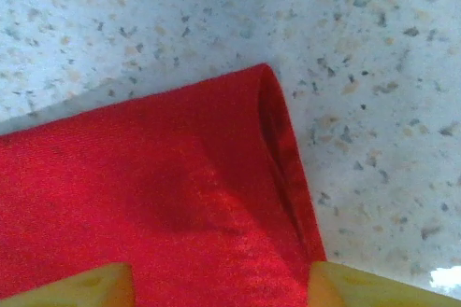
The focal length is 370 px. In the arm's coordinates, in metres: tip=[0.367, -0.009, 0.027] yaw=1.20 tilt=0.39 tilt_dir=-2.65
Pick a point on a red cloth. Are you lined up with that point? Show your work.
Red cloth: at (180, 184)
Where the gripper would land: (232, 259)
Offset right in the image ≈ -0.015 m
Offset up in the image ≈ 0.021 m
Image right, in the arm's axes = (cos(yaw), sin(yaw)) = (cos(1.20), sin(1.20)) = (0.362, 0.932)
Image up, in the arm's axes = (-sin(yaw), cos(yaw)) = (-0.932, 0.362)
Move = offset right × image right + offset up × image up = -0.015 × (0.362, 0.932) + 0.021 × (-0.932, 0.362) = (-0.025, -0.006) m
Goal = tip + move = (0.367, -0.009) + (-0.025, -0.006) = (0.342, -0.015) m
Distance to move = √((-0.025)² + (-0.006)²) = 0.026 m
Lined up (within 0.02 m)? 0.026 ≥ 0.02, so no
